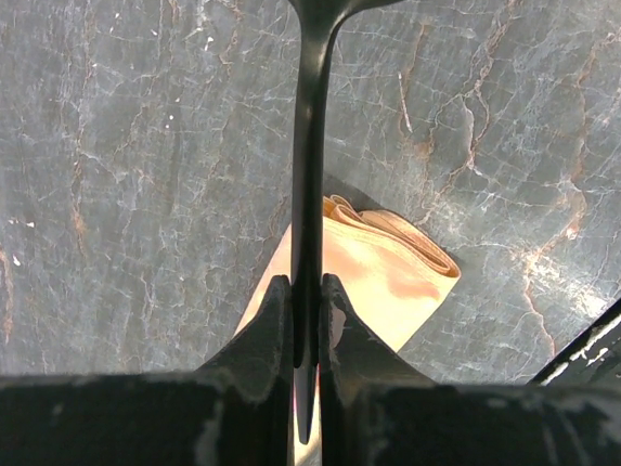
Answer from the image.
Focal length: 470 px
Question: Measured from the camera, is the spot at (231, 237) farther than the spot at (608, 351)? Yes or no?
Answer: Yes

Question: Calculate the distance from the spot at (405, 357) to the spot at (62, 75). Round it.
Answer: It's about 32 cm.

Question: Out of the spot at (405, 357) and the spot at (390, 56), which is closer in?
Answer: the spot at (390, 56)

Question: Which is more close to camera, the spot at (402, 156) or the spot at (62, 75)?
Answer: The spot at (402, 156), it seems.

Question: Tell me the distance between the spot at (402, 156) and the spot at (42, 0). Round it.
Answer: approx 28 cm

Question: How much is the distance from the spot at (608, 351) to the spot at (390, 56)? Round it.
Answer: Close to 21 cm.

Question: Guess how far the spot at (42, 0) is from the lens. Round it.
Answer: Roughly 34 cm.

